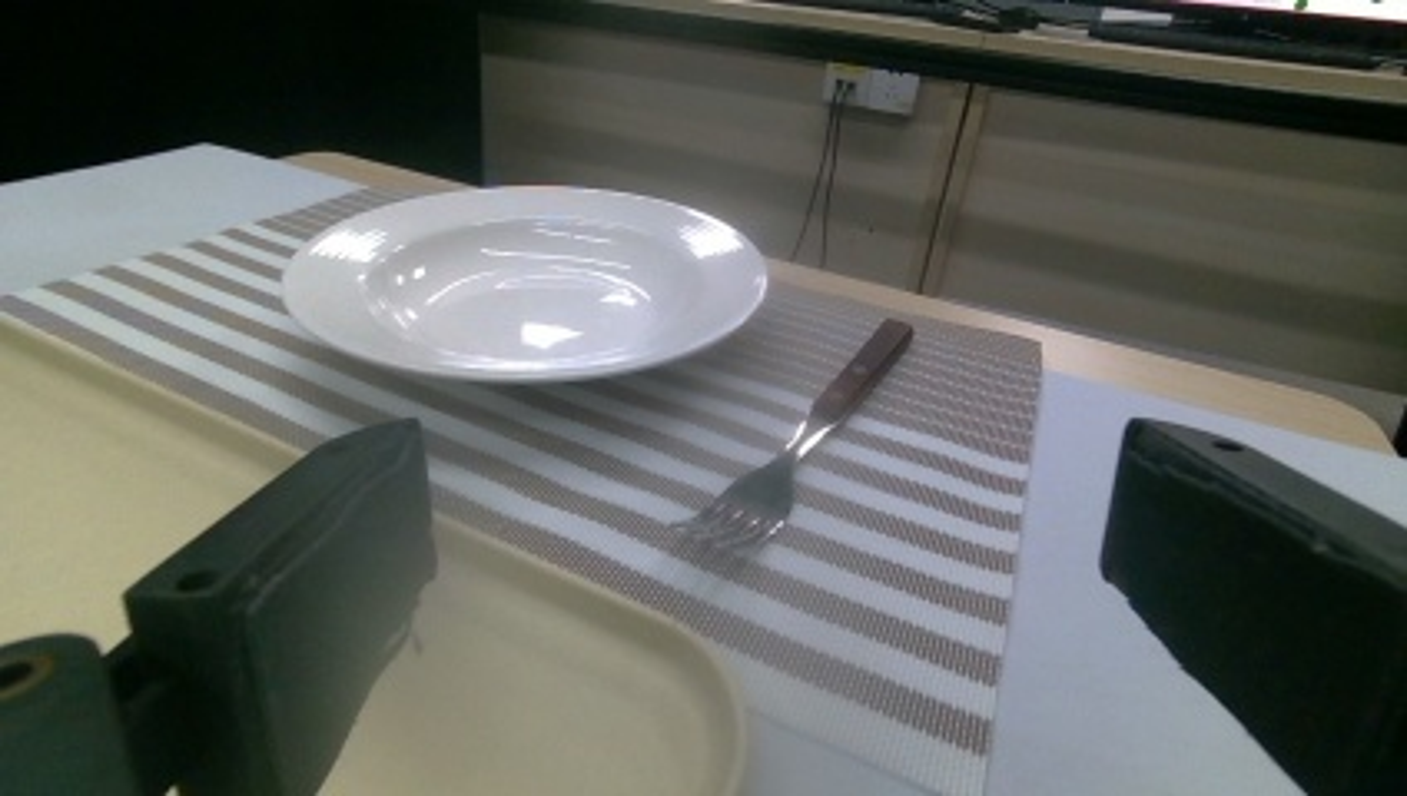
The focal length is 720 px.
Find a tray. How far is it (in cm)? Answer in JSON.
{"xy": [555, 694], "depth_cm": 17.9}
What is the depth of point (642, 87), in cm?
149.5
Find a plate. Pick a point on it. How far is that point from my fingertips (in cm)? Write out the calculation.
Where the fingertips would meet: at (759, 439), depth ≈ 11.2 cm
Plate: at (499, 283), depth ≈ 37.0 cm
Forward = object depth - fingertip depth = 37.0 - 11.2 = 25.8 cm
Right of the fingertips ≈ -11.3 cm
Down from the fingertips ≈ -6.5 cm
Distance = sqrt(forward^2 + right^2 + down^2) = sqrt(25.8^2 + (-11.3)^2 + (-6.5)^2) = 28.9 cm
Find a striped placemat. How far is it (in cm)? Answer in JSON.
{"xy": [851, 618], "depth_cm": 21.2}
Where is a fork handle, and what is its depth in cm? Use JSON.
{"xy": [881, 353], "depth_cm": 33.4}
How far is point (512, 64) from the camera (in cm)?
157.4
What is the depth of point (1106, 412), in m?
0.320
